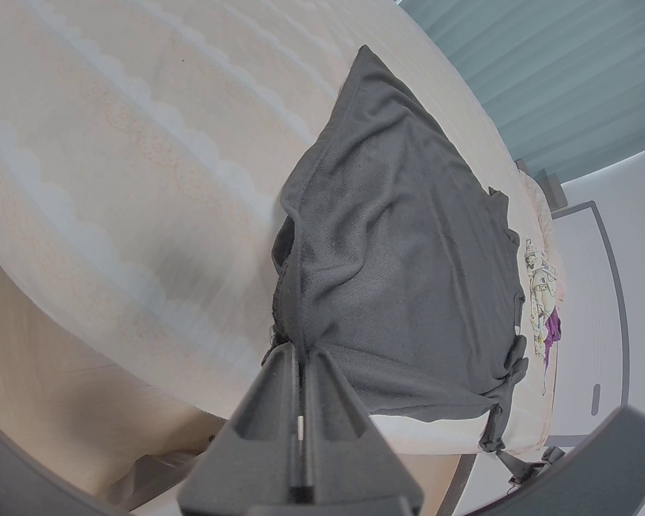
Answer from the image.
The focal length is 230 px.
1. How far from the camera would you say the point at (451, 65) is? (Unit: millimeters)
824 millimeters or so.
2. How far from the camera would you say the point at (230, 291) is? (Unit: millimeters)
117 millimeters or so.
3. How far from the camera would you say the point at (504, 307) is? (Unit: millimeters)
366 millimeters or so.
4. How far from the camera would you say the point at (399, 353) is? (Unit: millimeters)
176 millimeters or so.
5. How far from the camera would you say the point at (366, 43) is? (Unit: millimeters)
291 millimeters or so.
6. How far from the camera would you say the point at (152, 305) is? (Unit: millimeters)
94 millimeters or so.
